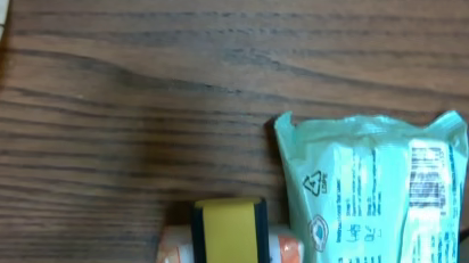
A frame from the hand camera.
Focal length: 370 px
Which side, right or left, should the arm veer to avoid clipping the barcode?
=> Left.
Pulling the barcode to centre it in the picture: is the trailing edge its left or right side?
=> Right.
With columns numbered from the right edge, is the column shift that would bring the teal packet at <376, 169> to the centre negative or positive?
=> Positive.
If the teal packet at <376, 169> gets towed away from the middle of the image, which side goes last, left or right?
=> Left.
